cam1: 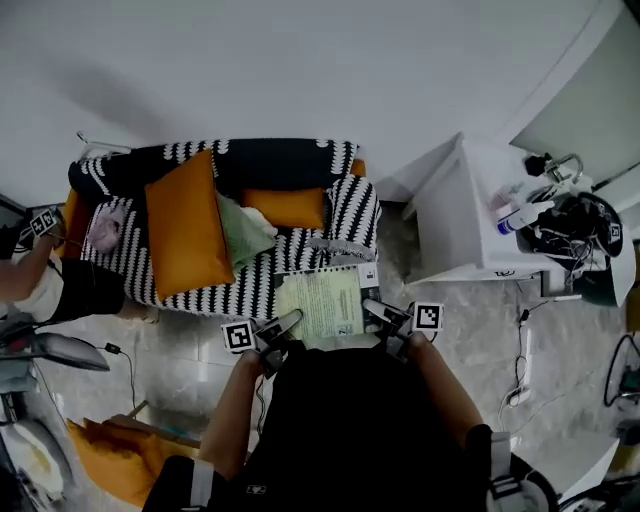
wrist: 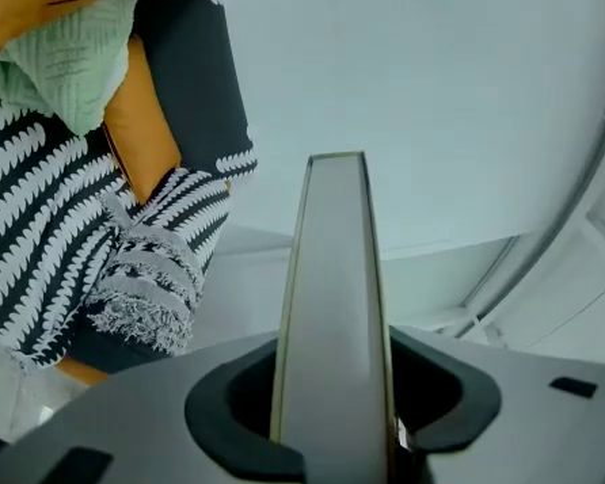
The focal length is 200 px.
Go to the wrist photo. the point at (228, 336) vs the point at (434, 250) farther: The point at (434, 250).
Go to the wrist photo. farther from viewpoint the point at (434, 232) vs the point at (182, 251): The point at (434, 232).
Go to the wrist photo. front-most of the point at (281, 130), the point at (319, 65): The point at (319, 65).
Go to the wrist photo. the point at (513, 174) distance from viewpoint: 67.6 cm.
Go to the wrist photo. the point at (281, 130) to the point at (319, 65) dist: 22.8 cm.
